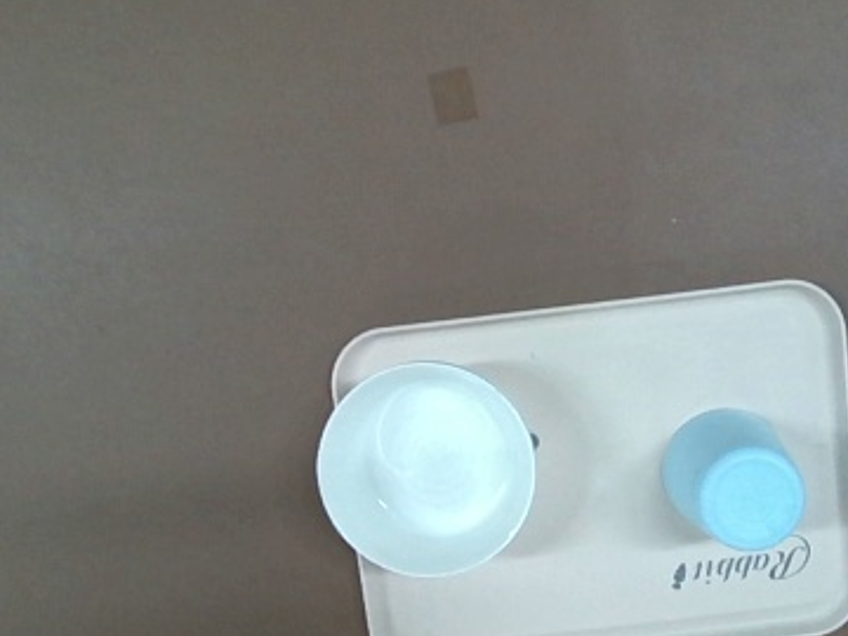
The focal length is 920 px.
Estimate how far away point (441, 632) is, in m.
0.568
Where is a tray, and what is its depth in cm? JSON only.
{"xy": [604, 578], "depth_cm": 56.5}
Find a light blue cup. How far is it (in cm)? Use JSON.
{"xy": [731, 474], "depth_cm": 46.6}
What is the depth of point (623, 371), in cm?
54.8
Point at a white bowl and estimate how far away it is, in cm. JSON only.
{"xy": [427, 448], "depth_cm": 53.6}
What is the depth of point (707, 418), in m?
0.542
